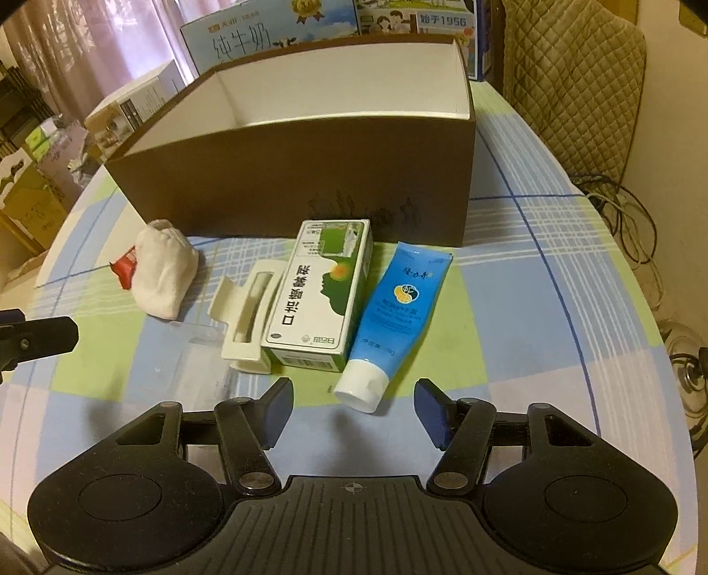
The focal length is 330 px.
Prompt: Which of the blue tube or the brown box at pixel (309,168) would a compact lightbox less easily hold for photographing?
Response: the brown box

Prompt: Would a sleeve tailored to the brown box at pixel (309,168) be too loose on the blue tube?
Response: yes

